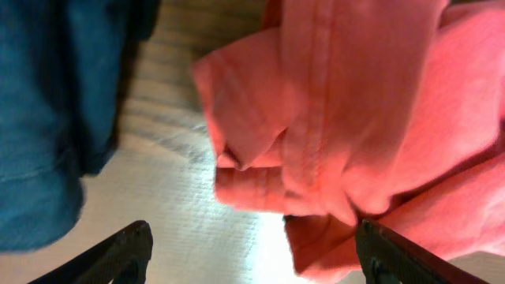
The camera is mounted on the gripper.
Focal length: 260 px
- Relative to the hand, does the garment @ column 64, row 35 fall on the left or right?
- left
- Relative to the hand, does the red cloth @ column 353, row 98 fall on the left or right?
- right
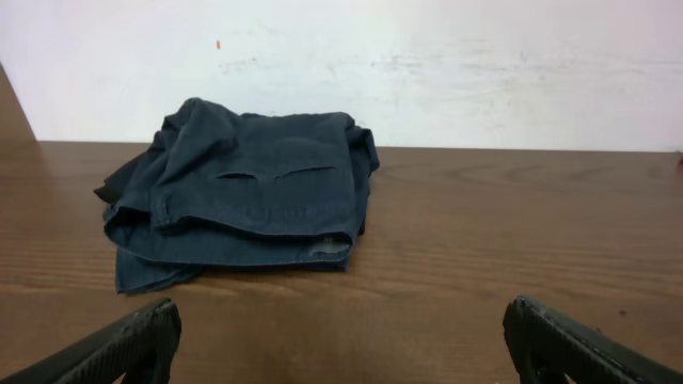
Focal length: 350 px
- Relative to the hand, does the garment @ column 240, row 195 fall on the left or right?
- left
